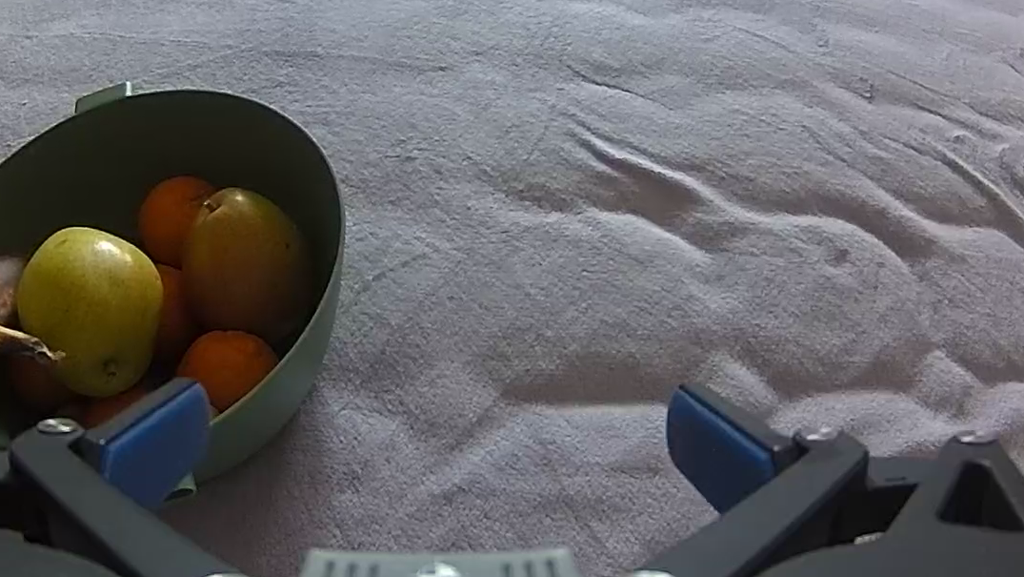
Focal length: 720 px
Edge to edge, the yellow fruit located at (247, 253) spans 0.06 metres.
From the viewpoint of this photo, the yellow fruit located at (247, 253) is 0.29 metres away.
From where the picture was taken, the yellow-green round fruit located at (88, 292) is about 0.24 metres away.
